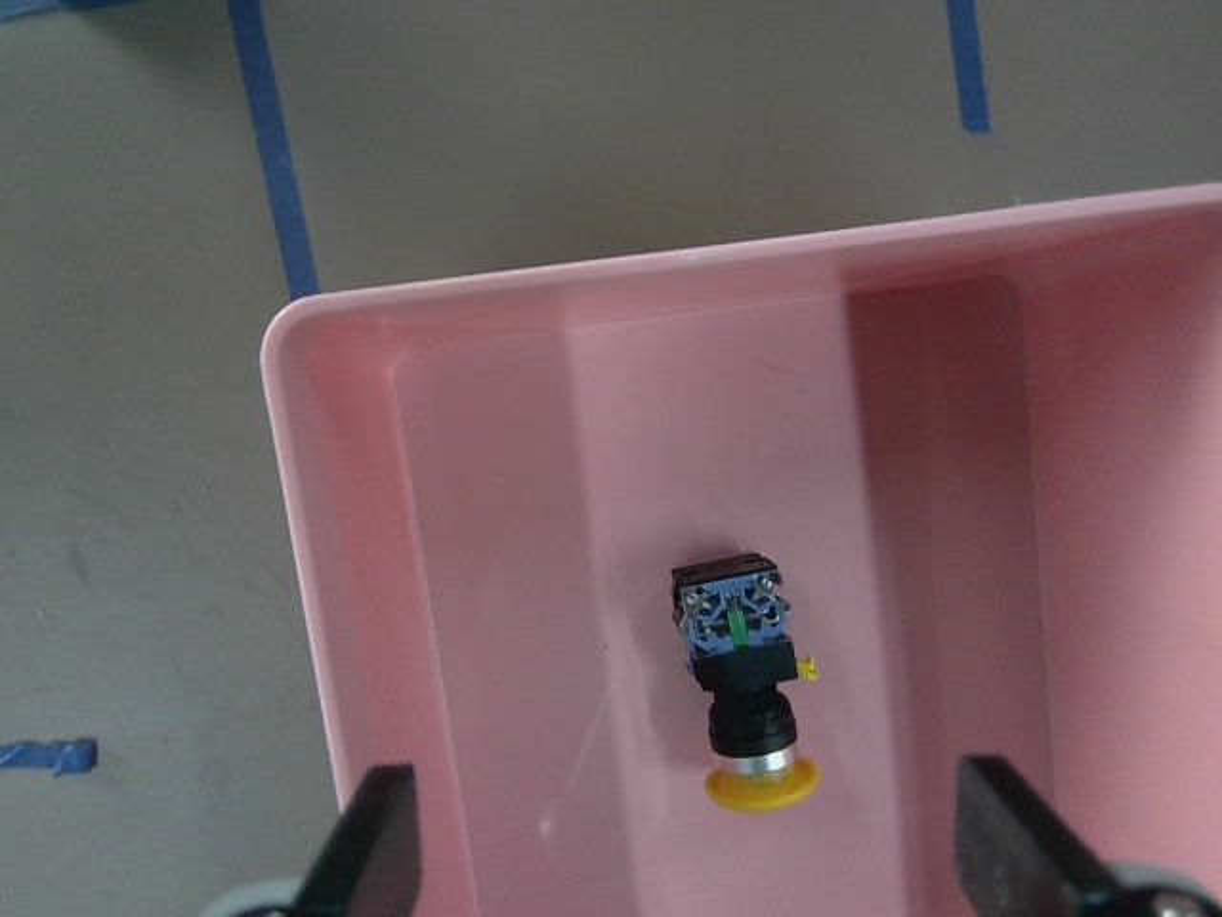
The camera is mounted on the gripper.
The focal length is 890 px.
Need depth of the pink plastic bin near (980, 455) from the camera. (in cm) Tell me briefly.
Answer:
The depth of the pink plastic bin near (980, 455) is 30.9 centimeters.
